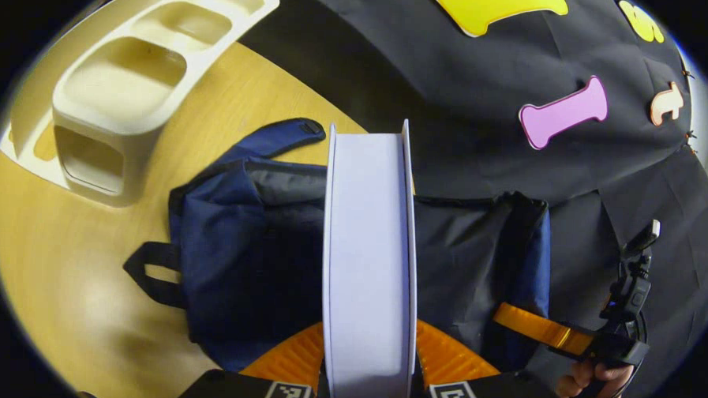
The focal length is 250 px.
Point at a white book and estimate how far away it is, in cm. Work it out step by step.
Location: (367, 206)
Edge pixels: (323, 279), (415, 279)
Span in the image = 415 - 323 = 92 px
Actual span ≈ 3.9 cm
Depth = focal length · actual span / span in the image = 250 · 3.9 / 92 = 10.6 cm
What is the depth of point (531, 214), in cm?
19.5
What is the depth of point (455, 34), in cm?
31.4
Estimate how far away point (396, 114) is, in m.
0.51
